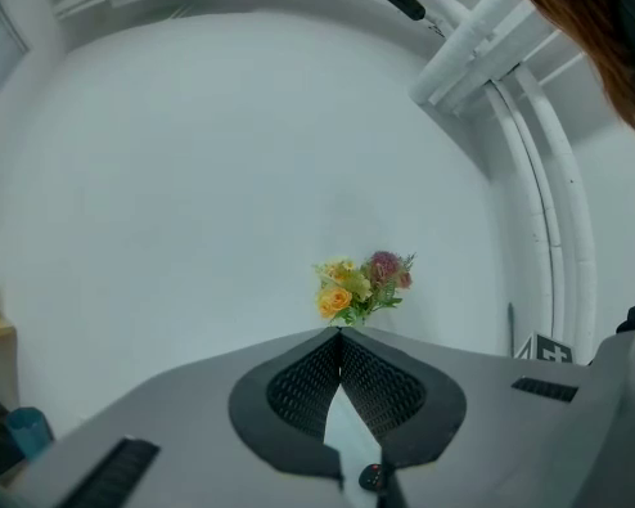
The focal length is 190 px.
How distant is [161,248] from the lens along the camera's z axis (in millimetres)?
537

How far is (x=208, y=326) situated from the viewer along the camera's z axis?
54.7 centimetres

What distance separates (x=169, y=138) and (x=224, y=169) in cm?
28.0

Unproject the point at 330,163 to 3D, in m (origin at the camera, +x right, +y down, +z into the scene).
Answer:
(0.047, -0.335, 0.674)

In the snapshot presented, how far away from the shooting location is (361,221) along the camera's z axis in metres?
0.674

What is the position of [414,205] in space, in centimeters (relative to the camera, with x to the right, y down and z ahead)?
(40.4, -20.0, 73.2)

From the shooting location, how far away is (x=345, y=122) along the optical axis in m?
0.708

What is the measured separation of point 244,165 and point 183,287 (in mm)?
443

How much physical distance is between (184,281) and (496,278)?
4.578ft

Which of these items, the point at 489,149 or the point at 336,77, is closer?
the point at 336,77

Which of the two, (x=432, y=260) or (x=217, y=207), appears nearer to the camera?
(x=217, y=207)

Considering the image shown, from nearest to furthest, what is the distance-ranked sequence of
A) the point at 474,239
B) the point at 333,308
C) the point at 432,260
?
the point at 333,308, the point at 432,260, the point at 474,239

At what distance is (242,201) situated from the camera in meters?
0.600

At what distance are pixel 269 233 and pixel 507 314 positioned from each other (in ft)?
4.311

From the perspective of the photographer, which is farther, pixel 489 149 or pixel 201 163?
pixel 489 149

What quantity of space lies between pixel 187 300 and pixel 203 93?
80.8cm

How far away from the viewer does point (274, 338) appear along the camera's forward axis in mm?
580

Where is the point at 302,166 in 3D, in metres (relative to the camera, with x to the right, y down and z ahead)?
(-0.057, -0.311, 0.651)

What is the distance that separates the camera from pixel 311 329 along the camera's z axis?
23.74 inches

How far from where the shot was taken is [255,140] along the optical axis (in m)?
0.625

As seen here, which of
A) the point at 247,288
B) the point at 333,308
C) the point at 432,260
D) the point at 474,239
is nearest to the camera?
the point at 333,308

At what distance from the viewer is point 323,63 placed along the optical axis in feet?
2.386

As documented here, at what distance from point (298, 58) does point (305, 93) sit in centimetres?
28.5
